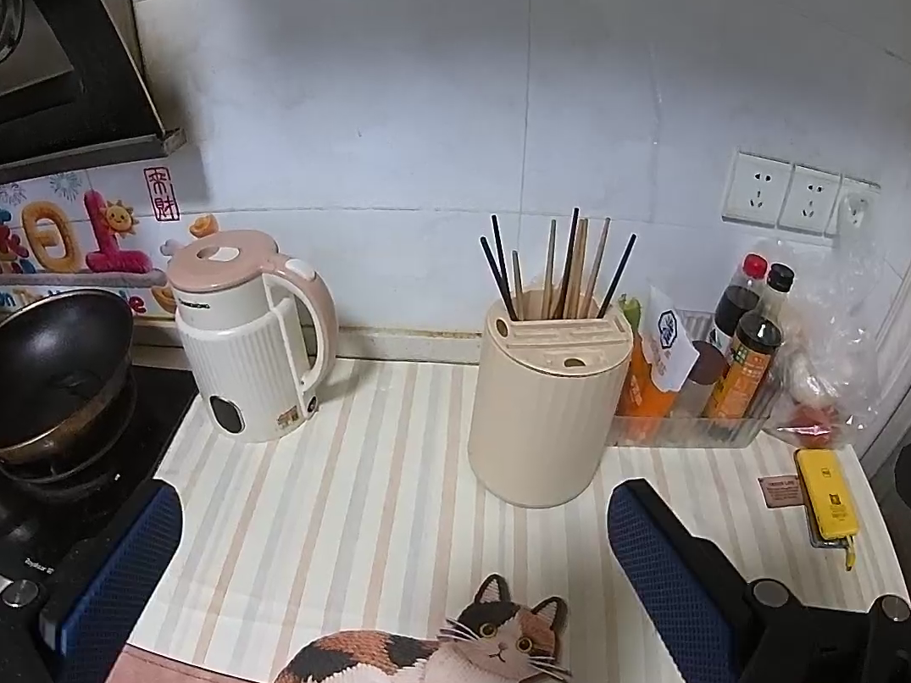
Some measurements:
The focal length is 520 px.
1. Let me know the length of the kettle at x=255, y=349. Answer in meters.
I'd put the kettle at x=255, y=349 at 0.247 meters.
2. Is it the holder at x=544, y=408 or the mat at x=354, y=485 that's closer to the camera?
The holder sits closer.
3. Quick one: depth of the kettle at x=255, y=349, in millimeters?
I'd say 529 millimeters.
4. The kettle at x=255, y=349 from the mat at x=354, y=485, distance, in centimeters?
Around 18.1 centimeters.
